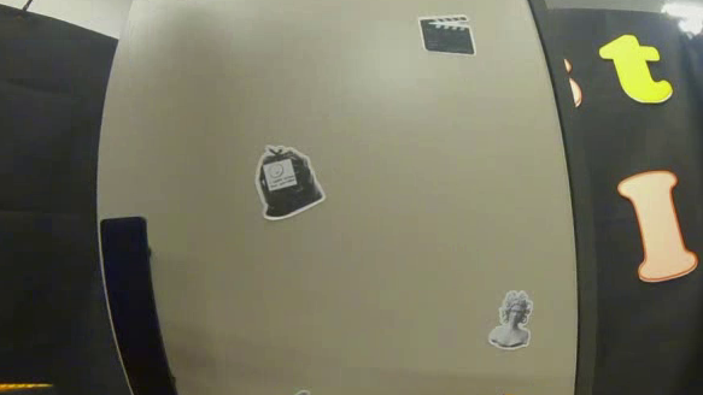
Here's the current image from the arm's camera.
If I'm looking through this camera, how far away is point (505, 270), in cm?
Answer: 25.7 centimeters
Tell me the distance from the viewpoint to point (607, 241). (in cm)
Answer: 74.5 centimeters
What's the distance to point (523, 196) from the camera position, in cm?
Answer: 26.7 centimeters
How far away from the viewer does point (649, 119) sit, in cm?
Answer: 79.9 centimeters
